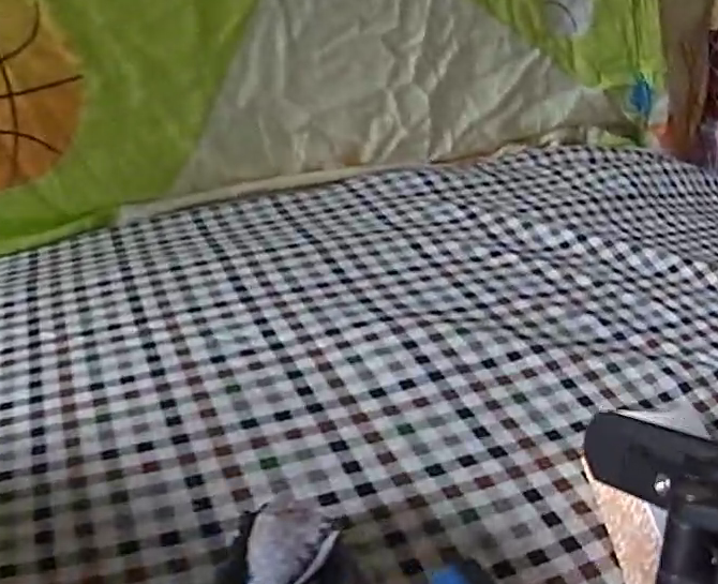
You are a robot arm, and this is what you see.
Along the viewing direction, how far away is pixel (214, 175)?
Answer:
~43.2 centimeters.
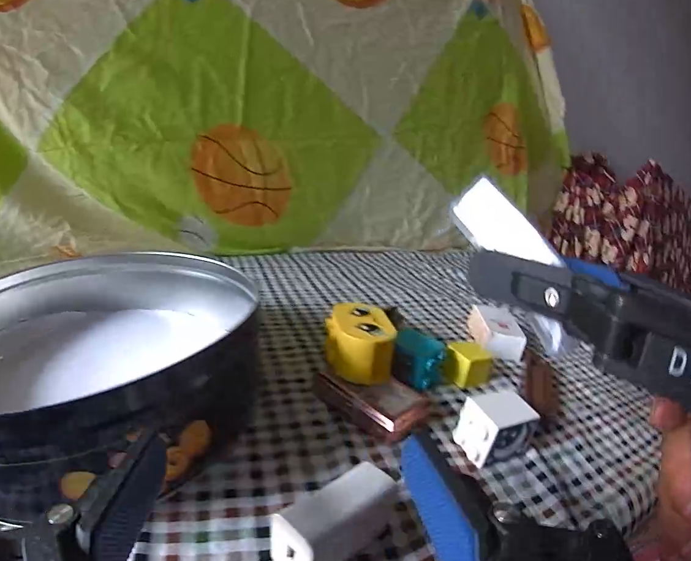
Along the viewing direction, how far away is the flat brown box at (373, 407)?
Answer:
~21.0 centimeters.
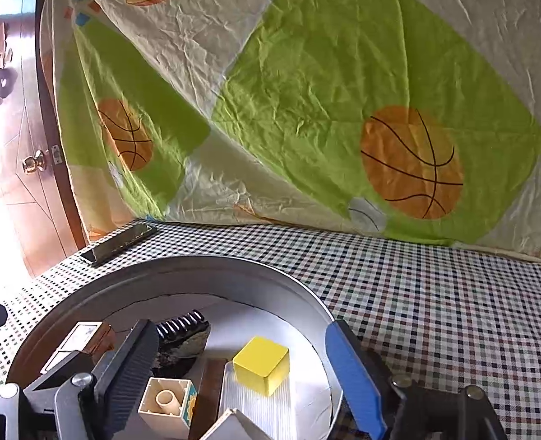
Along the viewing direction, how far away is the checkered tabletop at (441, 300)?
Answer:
~27.4 centimeters.
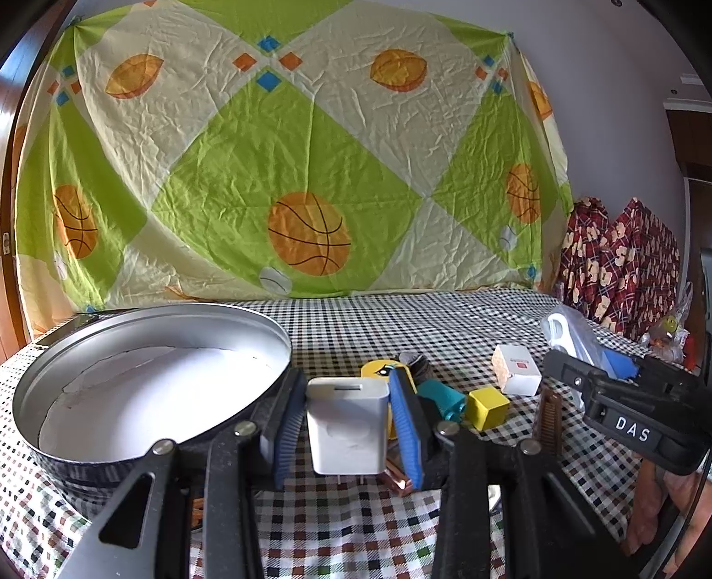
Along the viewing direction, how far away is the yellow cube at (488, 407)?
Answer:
~19.5 centimeters.
